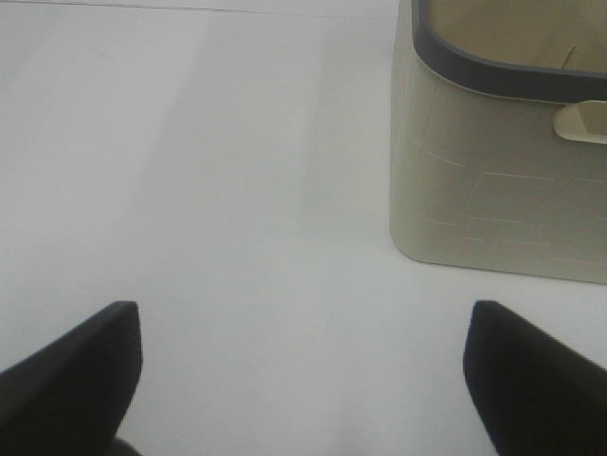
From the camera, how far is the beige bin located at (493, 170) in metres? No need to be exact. 0.31 m.
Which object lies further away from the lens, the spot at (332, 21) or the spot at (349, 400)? The spot at (332, 21).
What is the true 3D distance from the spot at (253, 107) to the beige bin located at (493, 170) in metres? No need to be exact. 0.30 m.
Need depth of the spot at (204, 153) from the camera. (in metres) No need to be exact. 0.49 m.
